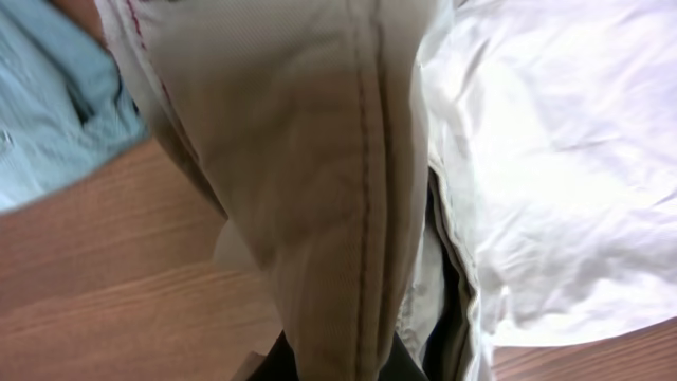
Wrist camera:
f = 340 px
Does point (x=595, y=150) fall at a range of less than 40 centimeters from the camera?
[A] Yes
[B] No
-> [A]
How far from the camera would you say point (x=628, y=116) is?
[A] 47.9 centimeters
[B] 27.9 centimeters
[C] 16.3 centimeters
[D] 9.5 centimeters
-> [B]
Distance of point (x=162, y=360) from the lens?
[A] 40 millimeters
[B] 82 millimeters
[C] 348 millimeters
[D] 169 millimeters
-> [C]
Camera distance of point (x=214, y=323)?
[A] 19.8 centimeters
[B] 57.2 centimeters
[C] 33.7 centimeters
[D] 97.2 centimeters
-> [C]
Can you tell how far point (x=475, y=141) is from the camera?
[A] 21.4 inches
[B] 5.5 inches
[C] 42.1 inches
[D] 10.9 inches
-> [D]
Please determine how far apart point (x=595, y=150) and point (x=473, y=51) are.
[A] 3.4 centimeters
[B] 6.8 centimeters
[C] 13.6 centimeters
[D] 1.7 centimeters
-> [C]
